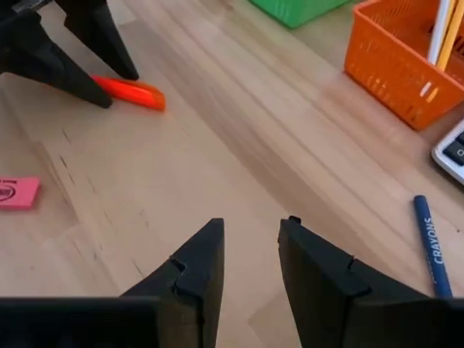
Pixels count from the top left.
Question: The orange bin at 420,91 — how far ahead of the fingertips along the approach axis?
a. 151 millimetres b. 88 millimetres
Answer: a

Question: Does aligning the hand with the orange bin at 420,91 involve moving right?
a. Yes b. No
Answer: a

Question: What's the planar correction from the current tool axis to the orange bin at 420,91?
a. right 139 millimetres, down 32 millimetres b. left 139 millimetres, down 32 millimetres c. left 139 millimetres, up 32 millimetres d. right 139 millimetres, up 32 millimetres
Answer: d

